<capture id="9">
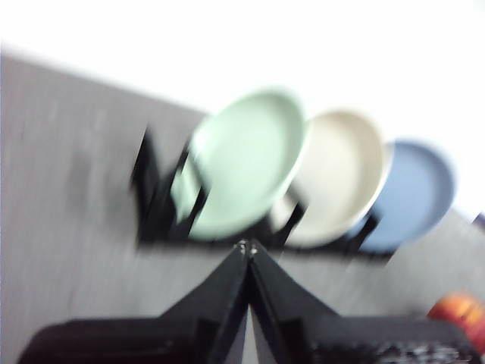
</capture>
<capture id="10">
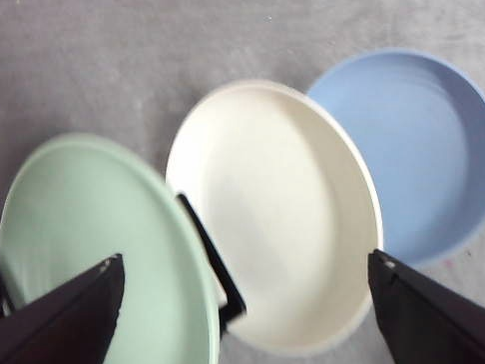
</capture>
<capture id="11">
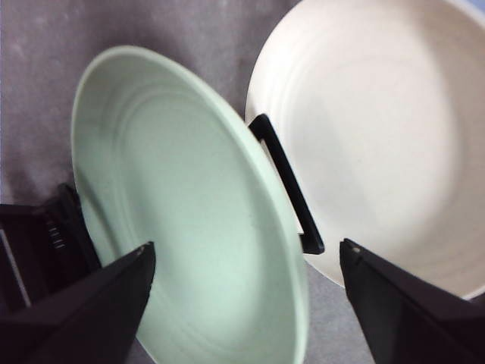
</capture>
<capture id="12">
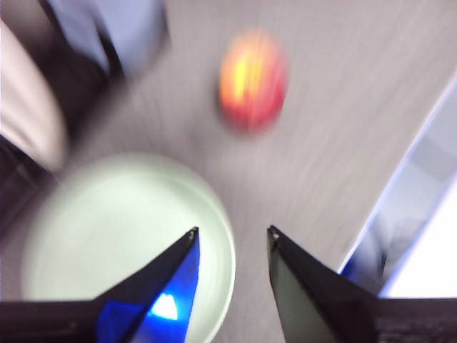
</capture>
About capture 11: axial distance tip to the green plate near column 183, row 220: 7.3 cm
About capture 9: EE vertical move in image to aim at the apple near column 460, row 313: down
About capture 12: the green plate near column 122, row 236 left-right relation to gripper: left
